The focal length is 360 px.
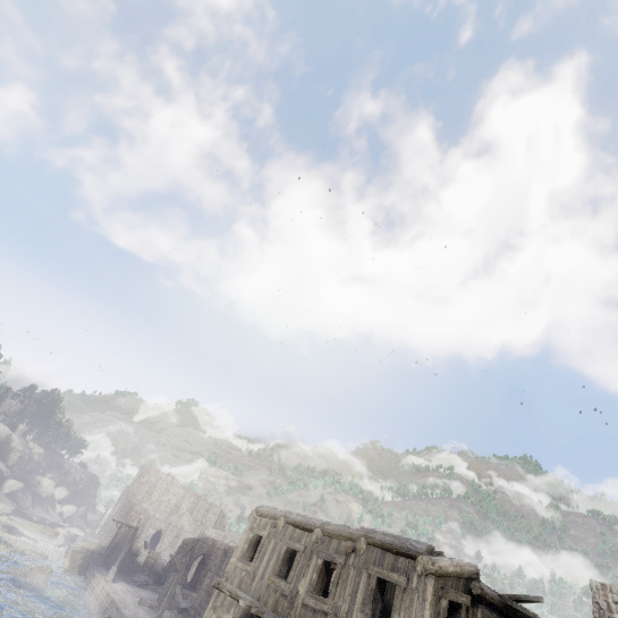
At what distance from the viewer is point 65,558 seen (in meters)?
47.4

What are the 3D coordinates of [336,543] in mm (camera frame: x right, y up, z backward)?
(960, -7803, -11982)

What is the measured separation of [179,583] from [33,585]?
12.4 m

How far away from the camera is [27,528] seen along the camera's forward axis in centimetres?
5320

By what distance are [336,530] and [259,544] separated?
17.9 feet

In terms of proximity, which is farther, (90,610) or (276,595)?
(90,610)

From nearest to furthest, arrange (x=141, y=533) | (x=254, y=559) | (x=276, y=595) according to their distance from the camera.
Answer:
1. (x=276, y=595)
2. (x=254, y=559)
3. (x=141, y=533)

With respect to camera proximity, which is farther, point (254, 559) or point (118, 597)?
point (118, 597)

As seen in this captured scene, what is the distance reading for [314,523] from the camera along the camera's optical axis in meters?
13.2

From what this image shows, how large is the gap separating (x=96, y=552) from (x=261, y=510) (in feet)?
155

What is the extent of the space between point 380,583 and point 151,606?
37.2 metres

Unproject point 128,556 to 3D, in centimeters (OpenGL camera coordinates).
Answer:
(-2239, -3154, -4739)

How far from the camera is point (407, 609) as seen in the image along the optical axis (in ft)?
29.8

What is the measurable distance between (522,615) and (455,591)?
3.05 m

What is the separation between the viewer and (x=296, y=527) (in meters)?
13.8

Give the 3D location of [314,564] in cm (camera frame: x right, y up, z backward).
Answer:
(26, -852, -1209)

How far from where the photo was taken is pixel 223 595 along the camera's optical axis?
14122 millimetres

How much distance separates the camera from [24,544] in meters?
51.1

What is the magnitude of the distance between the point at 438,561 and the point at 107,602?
35.8 m

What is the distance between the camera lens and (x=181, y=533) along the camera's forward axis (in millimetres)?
67751

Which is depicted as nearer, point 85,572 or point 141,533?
point 85,572

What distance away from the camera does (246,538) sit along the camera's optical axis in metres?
15.4

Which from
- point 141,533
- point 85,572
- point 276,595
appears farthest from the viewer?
point 141,533
